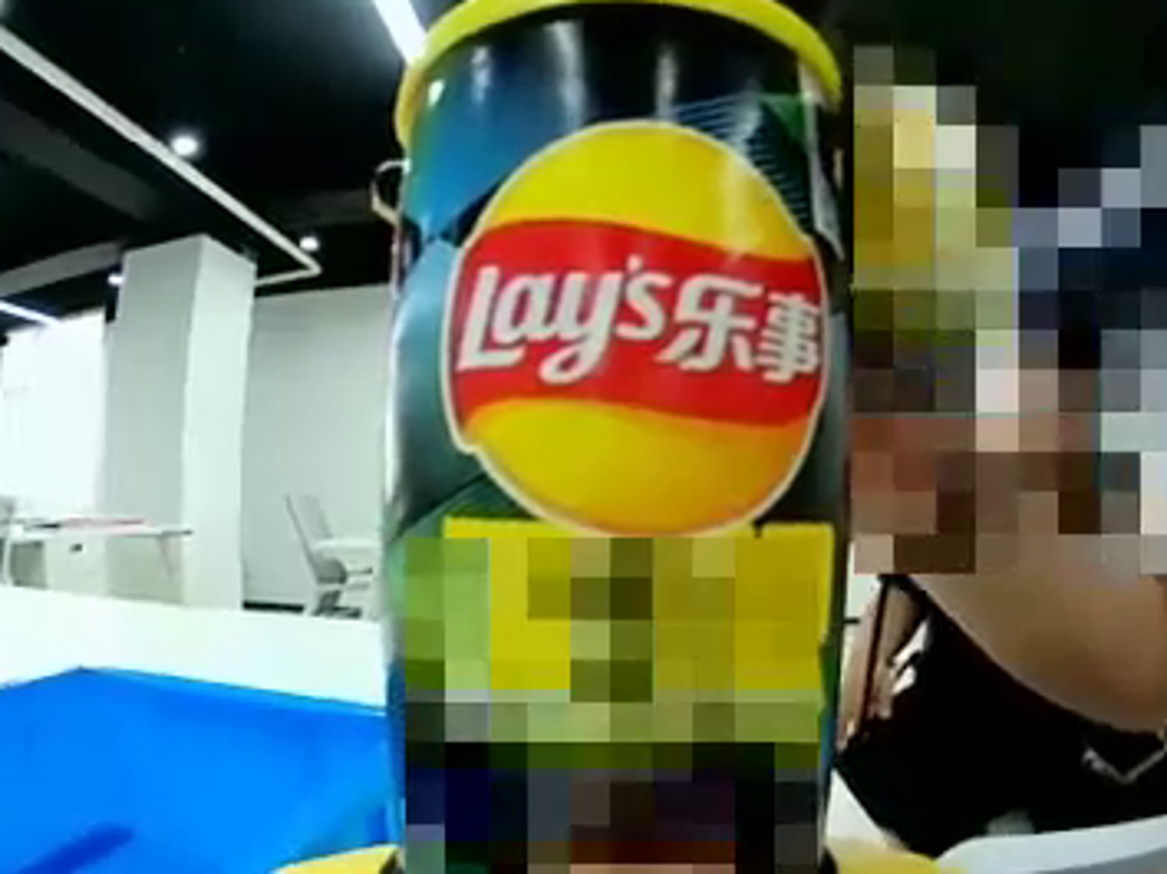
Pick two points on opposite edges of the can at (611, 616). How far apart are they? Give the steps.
Real size ≈ 5.1 cm
Edges: (387, 616), (838, 616)
Apparent size = 838 - 387 = 451 px
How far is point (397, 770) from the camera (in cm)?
7.7
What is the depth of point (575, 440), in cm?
6.5
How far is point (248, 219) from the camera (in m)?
3.613
